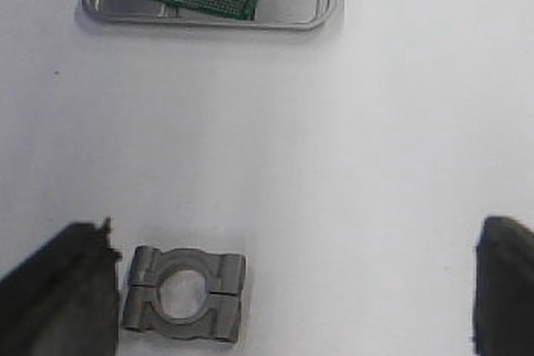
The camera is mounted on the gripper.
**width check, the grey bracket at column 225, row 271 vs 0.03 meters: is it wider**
yes

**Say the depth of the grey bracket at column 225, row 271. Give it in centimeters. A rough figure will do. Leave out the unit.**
34

